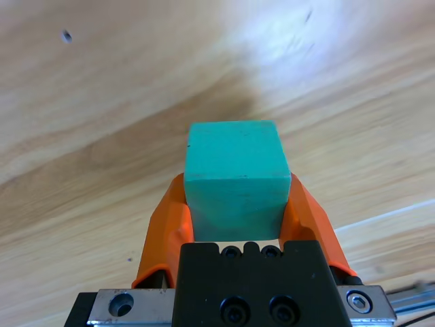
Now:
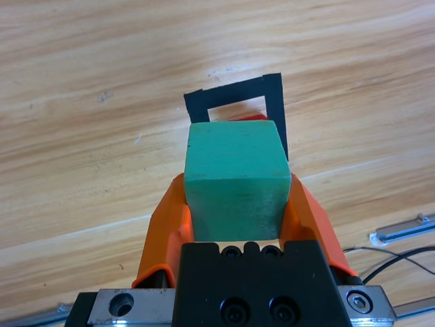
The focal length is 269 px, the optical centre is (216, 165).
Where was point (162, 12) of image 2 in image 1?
out of view
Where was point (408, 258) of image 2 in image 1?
out of view
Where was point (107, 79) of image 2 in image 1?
out of view
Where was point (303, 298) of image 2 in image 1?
on the gripper
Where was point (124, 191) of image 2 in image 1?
[429, 159]
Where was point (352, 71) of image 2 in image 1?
out of view
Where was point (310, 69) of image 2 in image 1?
out of view
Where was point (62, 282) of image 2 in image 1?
hidden
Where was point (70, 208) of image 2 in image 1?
[329, 198]
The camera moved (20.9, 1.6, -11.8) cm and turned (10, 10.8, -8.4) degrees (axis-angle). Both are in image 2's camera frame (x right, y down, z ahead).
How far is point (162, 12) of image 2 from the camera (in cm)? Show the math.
Same point in image 1: out of view, so can't triangulate
Depth ≈ 24.0 cm
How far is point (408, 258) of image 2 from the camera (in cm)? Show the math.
Same point in image 1: out of view, so can't triangulate
Depth ≈ 41.8 cm
